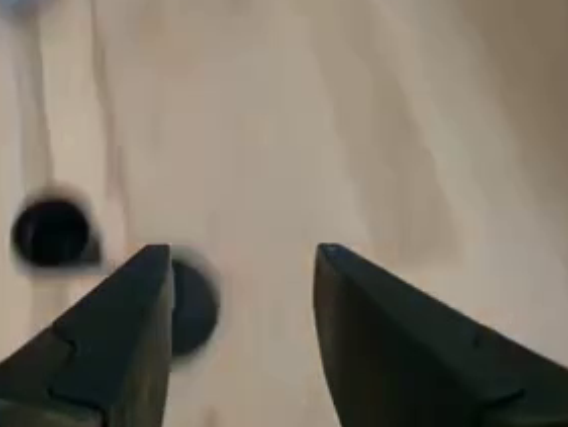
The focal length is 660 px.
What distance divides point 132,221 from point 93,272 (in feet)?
0.131

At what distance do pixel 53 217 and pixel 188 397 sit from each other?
0.476 feet

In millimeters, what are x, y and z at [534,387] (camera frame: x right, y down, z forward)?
(23, 16, 67)

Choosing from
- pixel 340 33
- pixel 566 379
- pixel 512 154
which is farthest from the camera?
pixel 340 33

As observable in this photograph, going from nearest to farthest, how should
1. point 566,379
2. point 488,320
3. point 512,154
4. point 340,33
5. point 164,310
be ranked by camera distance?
point 566,379 < point 164,310 < point 488,320 < point 512,154 < point 340,33

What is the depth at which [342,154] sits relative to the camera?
41.7 cm

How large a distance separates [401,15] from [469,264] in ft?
0.558

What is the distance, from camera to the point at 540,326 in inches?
14.95

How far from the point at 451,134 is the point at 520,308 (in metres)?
0.108

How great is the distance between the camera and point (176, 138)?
1.403 feet

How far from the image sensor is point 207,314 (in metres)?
0.384

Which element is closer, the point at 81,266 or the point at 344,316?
the point at 344,316

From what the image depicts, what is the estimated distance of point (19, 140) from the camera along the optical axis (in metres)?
0.435

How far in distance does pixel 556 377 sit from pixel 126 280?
5.1 centimetres

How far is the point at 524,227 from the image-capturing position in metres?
0.397

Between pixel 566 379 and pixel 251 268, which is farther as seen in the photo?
pixel 251 268

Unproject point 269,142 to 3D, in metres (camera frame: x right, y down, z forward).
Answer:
(-0.010, -0.046, 0.422)

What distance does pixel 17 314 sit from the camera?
397 mm

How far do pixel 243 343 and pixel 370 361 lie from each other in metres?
0.307

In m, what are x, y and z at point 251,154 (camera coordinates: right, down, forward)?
(-0.022, -0.038, 0.421)

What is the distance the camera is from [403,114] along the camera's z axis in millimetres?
423

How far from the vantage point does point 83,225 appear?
1.352 feet

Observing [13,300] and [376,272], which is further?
[13,300]
